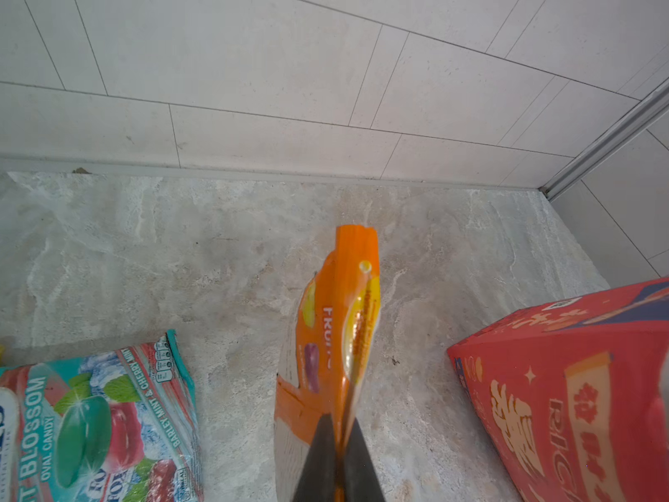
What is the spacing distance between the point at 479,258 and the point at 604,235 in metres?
0.366

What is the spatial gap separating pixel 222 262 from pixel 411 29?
34.2cm

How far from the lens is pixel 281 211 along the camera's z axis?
0.397 metres

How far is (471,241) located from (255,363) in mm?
398

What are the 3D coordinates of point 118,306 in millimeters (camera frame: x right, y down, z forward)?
(-215, 52, 275)

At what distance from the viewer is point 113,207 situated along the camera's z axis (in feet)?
1.078

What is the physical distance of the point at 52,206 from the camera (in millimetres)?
307

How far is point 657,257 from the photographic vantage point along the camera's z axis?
53.6 cm

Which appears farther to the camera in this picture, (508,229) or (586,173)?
(586,173)

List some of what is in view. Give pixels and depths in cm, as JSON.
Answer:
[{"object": "orange glossy candy packet", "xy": [335, 331], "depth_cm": 8.0}]

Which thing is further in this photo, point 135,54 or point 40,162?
point 40,162

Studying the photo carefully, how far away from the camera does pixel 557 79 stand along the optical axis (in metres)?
0.457

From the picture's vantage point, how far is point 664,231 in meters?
0.528

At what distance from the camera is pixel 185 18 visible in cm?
28.7

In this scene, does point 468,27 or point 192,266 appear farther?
point 468,27

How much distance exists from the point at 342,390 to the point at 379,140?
0.447 meters

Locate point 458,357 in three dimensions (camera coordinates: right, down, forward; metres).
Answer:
(0.147, 0.119, 0.328)

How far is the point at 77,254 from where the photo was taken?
0.289m
